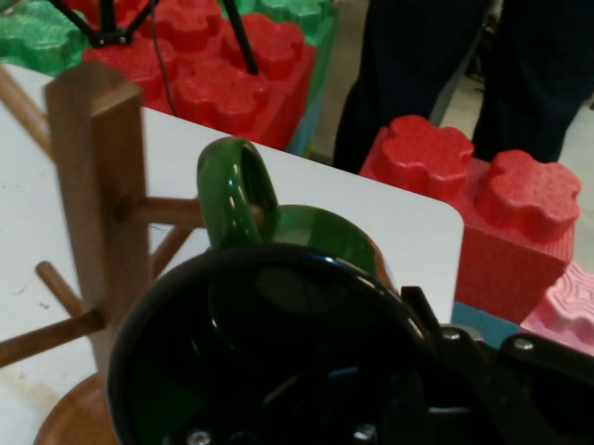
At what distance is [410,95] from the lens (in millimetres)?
948

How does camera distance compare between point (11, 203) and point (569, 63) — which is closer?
point (11, 203)

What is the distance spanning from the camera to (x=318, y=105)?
3.795 feet

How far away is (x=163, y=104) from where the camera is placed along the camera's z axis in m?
0.790

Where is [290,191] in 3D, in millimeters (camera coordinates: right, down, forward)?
(-7, -34, 617)

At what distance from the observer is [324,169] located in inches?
25.44

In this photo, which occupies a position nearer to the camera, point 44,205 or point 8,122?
point 44,205

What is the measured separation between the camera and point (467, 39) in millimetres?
908

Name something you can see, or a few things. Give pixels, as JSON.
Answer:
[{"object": "wooden rack", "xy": [97, 195]}, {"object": "green mug", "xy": [279, 362]}]

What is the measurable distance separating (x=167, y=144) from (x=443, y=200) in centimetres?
36.0

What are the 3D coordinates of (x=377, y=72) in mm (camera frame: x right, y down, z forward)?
(131, -246, 927)

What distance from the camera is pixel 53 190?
0.576m

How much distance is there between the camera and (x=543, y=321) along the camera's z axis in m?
0.845

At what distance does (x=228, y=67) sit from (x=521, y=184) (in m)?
0.434

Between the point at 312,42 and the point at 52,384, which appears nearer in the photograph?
the point at 52,384

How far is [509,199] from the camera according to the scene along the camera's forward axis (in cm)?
71.4

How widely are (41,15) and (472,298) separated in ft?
2.484

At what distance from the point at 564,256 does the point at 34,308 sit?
2.008 ft
